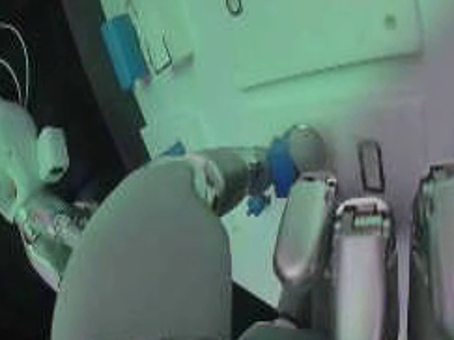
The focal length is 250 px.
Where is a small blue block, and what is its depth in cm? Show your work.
Location: (122, 40)
Opposite edges: (113, 16), (135, 80)
Size in pixels = √((135 - 113)² + (80 - 16)²) = 68 px
Real size ≈ 5.9 cm
Depth = focal length · real size / size in pixels = 250 · 5.9 / 68 = 21.7 cm
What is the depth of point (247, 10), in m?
0.12
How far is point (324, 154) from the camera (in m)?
0.14
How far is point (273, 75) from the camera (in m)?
0.13
